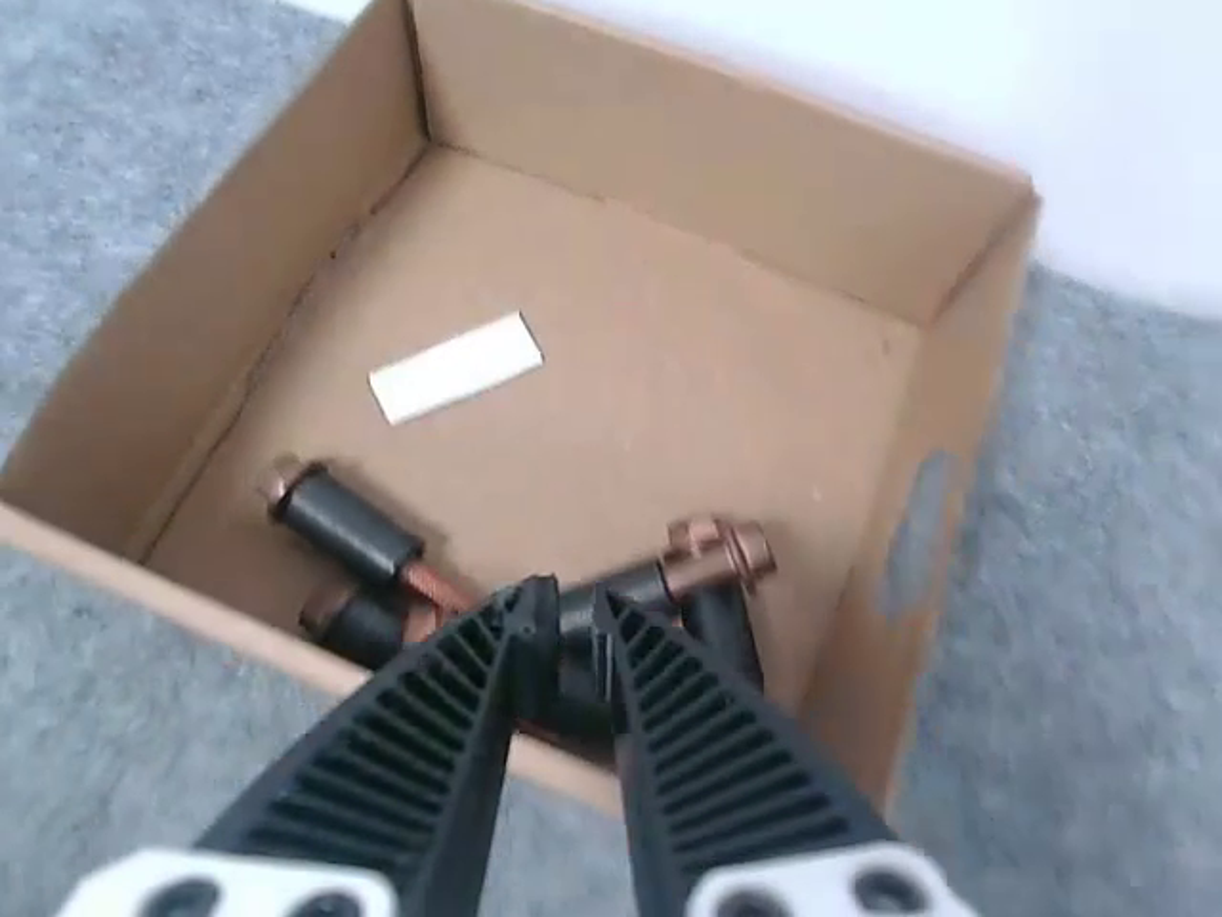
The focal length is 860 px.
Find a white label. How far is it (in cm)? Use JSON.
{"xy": [455, 365], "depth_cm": 26.8}
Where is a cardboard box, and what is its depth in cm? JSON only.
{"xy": [611, 155], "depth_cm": 28.3}
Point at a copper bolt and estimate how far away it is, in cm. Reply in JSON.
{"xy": [346, 522], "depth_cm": 22.7}
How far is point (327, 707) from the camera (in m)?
0.228
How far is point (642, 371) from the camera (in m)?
0.276
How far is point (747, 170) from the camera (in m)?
0.267
